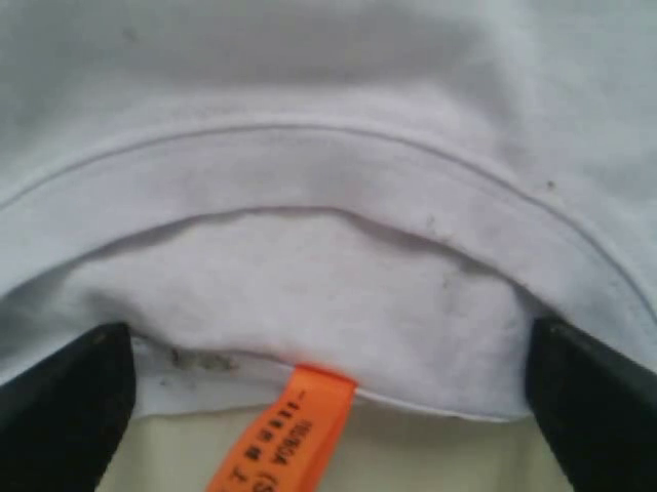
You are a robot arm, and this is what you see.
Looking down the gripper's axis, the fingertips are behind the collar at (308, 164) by 6 mm.
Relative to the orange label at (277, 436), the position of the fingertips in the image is higher.
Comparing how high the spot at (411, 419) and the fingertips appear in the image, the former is lower.
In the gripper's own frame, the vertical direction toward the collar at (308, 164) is up.
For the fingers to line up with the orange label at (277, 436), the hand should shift 10 mm to the left.
